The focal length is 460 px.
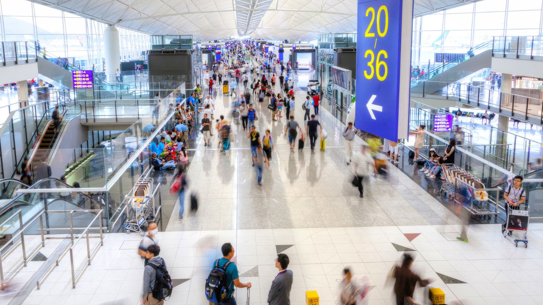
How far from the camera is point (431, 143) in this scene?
1629 cm

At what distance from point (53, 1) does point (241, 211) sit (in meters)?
17.7

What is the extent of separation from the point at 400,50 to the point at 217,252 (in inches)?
223

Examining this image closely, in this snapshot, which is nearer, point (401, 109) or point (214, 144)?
point (401, 109)

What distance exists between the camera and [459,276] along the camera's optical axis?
7.76 metres

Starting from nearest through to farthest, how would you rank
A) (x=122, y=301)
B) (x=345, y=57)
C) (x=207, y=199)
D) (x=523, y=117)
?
(x=122, y=301) < (x=207, y=199) < (x=523, y=117) < (x=345, y=57)

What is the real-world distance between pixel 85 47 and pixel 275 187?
3278 centimetres

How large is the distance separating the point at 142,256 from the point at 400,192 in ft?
28.0

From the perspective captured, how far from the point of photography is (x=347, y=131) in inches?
610

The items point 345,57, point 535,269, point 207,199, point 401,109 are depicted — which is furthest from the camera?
point 345,57

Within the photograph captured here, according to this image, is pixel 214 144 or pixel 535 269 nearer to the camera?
pixel 535 269

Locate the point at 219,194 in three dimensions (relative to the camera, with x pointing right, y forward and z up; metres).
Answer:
(-1.41, 12.34, -1.14)

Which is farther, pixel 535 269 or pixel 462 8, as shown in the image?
pixel 462 8

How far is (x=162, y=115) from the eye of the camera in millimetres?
18460

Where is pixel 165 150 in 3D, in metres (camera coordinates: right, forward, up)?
(-3.61, 15.38, 0.08)

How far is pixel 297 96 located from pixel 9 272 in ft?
97.5

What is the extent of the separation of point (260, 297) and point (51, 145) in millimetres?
13488

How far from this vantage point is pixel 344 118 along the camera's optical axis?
81.3ft

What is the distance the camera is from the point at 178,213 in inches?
430

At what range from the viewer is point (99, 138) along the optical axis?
24192 mm

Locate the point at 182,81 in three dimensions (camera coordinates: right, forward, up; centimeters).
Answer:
(-666, 3356, 529)

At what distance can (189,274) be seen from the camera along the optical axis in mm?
7725

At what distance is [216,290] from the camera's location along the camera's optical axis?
5.37m
